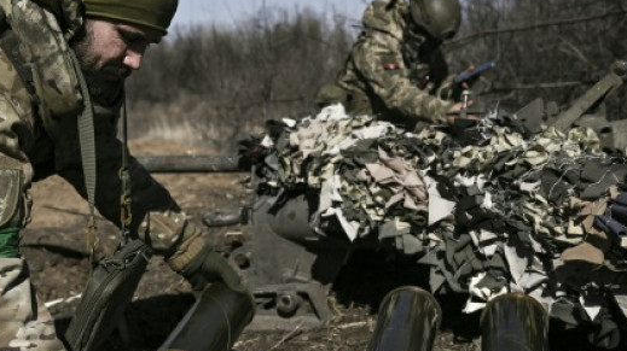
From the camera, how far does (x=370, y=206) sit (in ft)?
13.3

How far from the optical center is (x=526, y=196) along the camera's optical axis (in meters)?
3.54

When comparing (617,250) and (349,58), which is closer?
(617,250)

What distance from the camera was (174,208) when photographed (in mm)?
3470

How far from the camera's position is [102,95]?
9.31ft

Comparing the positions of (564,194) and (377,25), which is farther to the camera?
(377,25)

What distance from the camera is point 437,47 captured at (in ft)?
23.5

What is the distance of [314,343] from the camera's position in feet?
14.0

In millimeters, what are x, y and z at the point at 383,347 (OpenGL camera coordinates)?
(232, -581, -2675)

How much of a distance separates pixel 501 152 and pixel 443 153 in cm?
29

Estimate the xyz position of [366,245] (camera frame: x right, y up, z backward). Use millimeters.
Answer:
(282, -378, -4292)

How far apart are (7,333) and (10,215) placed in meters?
0.34

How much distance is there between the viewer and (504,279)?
359 centimetres

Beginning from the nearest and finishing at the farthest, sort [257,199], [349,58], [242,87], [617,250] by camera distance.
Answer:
[617,250], [257,199], [349,58], [242,87]

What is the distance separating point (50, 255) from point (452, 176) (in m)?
3.33

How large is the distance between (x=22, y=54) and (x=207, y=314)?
1.24 metres

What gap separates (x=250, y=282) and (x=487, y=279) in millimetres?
1618

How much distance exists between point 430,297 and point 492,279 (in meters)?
0.63

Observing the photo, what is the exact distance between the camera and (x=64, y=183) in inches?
370

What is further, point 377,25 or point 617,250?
point 377,25

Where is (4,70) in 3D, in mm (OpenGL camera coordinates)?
(-968, 331, -2392)

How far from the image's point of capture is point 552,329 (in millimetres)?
3925

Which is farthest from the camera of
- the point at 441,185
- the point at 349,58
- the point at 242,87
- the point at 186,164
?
the point at 242,87
